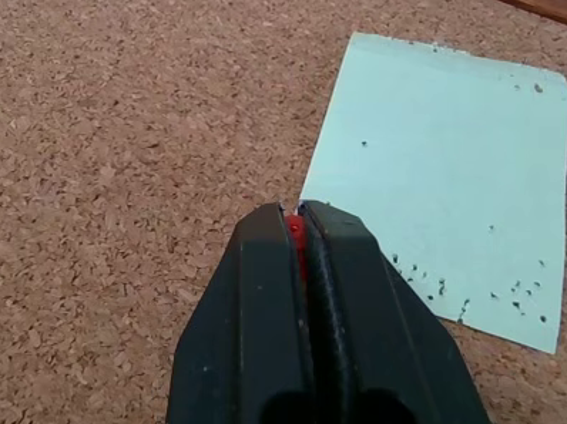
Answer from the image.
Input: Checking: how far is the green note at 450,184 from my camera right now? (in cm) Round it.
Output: 12 centimeters
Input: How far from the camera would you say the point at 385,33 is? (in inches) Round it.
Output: 6 inches
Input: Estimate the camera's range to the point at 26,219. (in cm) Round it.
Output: 10 centimeters
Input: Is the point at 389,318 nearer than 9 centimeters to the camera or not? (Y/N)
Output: Y
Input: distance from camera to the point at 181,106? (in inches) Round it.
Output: 5 inches
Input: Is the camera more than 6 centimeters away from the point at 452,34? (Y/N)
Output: Y
